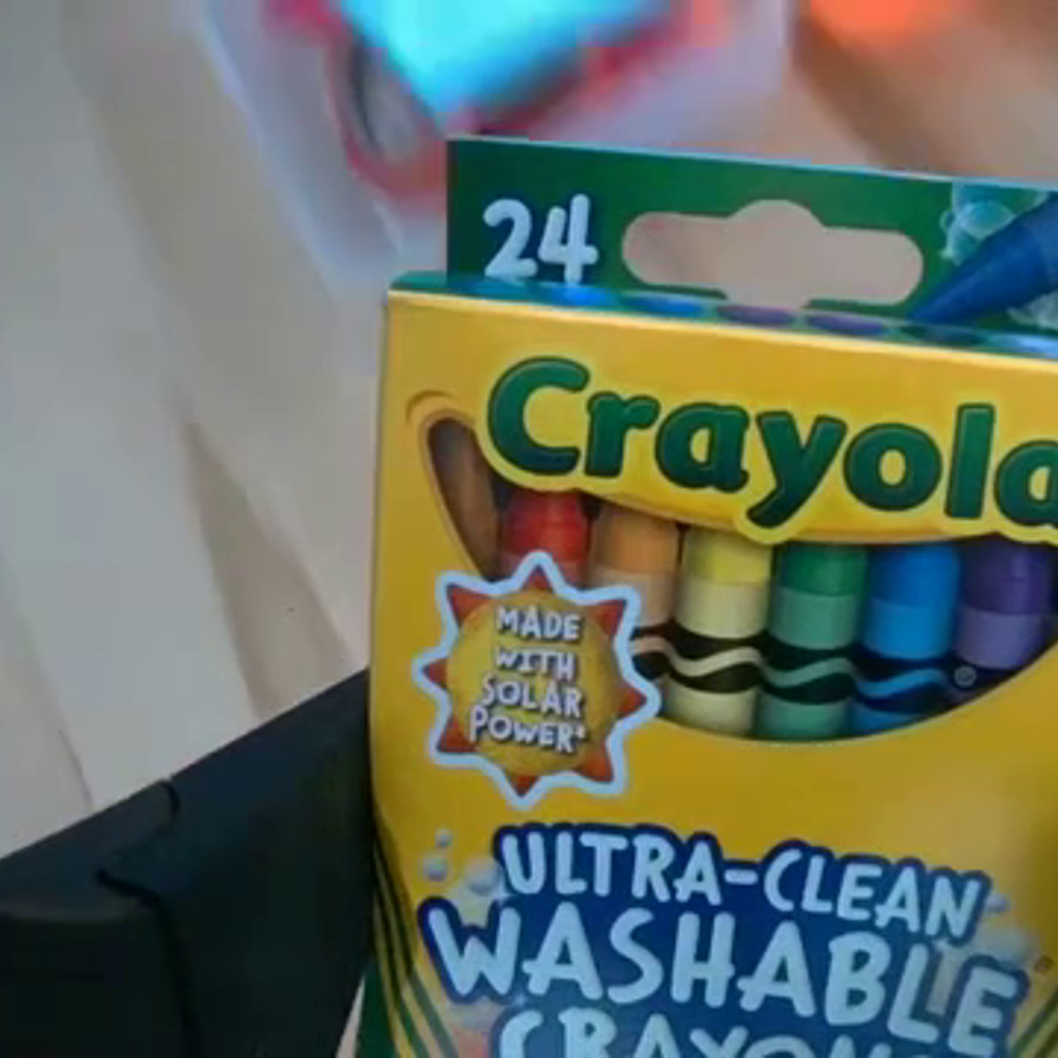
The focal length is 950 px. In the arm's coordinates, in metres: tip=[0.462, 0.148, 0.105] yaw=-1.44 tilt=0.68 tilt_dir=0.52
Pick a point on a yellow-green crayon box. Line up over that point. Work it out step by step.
Yellow-green crayon box: at (789, 539)
Going straight down, the gripper lands at: (730, 693)
Gap right in the image ≈ 0.012 m
Gap up in the image ≈ 0.008 m
Image right, in the arm's axes = (cos(yaw), sin(yaw)) = (cos(-1.44), sin(-1.44)) = (0.130, -0.991)
Image up, in the arm's axes = (-sin(yaw), cos(yaw)) = (0.991, 0.130)
Move = gap right × image right + gap up × image up = 0.012 × (0.130, -0.991) + 0.008 × (0.991, 0.130) = (0.009, -0.011) m
New position = tip + move = (0.462, 0.148) + (0.009, -0.011) = (0.471, 0.137) m
Length of the move = √(0.009² + (-0.011)²) = 0.014 m
Lined up before the move (within 0.02 m)? 0.014 < 0.02, so yes
